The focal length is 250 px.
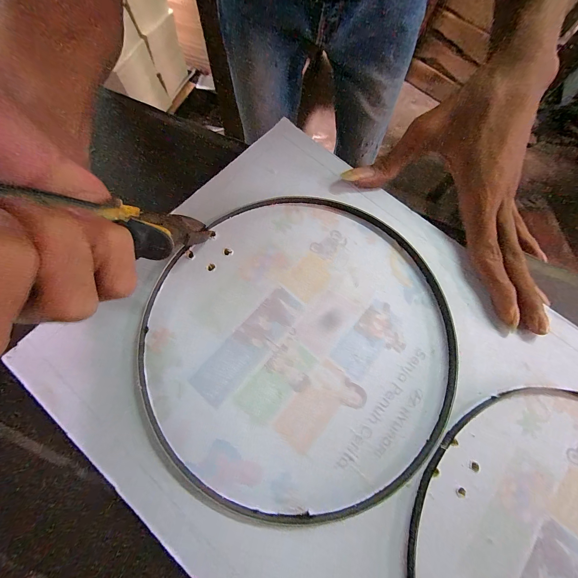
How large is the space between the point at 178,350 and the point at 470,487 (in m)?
0.192

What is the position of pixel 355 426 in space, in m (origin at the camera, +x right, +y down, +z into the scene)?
(0.041, 0.084, 0.155)

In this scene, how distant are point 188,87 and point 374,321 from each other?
144.2 centimetres

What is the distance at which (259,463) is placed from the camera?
146 mm

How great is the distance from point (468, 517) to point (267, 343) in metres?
0.149

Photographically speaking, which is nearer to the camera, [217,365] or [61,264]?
[61,264]

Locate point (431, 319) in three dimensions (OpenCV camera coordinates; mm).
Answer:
(99, 22, 176)

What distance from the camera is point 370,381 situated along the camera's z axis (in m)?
0.162

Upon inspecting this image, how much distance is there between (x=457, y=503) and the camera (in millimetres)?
144

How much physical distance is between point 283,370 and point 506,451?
0.144 metres

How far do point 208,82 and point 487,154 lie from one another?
4.662ft

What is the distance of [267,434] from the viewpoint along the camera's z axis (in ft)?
0.492

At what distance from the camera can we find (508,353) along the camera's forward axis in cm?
17.1

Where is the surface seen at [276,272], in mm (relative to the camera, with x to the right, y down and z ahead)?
(-9, -12, 179)

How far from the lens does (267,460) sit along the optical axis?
146 mm

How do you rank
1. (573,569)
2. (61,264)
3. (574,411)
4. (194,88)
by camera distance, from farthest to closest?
(194,88) > (574,411) > (573,569) > (61,264)

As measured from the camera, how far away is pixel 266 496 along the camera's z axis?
142 mm

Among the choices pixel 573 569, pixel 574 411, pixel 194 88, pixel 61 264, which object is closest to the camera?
pixel 61 264

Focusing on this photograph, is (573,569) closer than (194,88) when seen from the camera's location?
Yes

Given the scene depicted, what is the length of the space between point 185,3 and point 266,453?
1447 millimetres

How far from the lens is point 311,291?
0.177 metres

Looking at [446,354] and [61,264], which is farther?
[446,354]

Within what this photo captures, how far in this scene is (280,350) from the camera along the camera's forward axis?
0.165m
